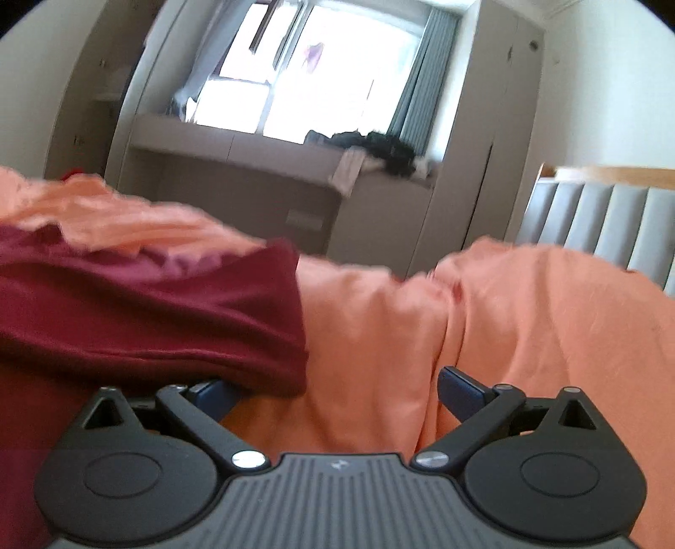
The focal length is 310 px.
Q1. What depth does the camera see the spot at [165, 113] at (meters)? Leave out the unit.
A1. 1.590

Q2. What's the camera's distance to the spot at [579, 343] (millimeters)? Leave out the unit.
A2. 247

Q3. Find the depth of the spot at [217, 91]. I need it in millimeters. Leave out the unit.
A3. 1918

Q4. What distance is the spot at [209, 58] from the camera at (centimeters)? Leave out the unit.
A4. 162.5

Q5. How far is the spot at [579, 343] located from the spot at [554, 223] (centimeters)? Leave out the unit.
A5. 100.8

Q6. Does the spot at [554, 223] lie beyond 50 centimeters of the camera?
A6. Yes.

